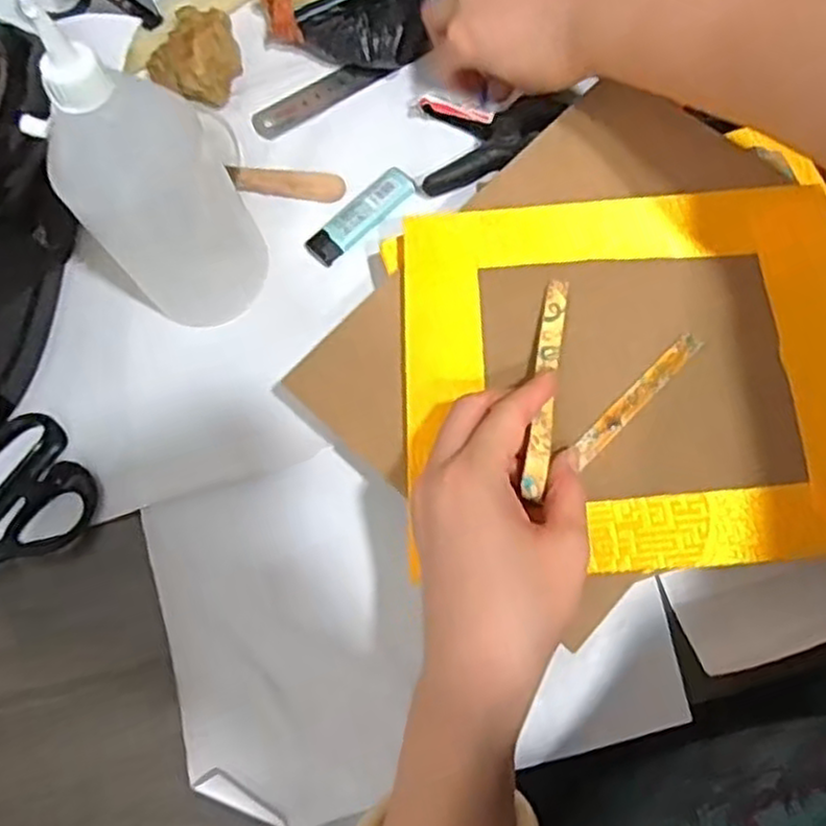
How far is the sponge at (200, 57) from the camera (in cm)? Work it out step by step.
Edges: (223, 11), (180, 95)
Actual size ≈ 6.4 cm
Size in the image = √((223 − 180)² + (95 − 11)²) = 94 px
Focal length ≈ 760 px
Distance from the camera = focal length × actual size / size in the image = 760 × 6.4 / 94 = 51.7 cm
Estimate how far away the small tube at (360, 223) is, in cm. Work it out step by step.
Edges: (312, 257), (408, 176)
Actual size ≈ 7.9 cm
Size in the image = √((408 − 312)² + (257 − 176)²) = 126 px
Distance from the camera = focal length × actual size / size in the image = 760 × 7.9 / 126 = 47.7 cm
